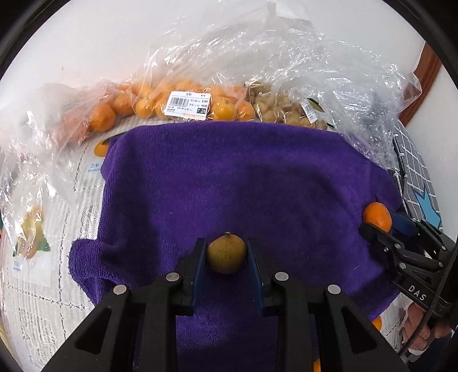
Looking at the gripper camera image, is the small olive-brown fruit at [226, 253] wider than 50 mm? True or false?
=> false
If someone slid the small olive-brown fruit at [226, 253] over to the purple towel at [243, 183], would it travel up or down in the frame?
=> up
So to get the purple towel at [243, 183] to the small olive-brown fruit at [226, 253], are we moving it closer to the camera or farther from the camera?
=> closer
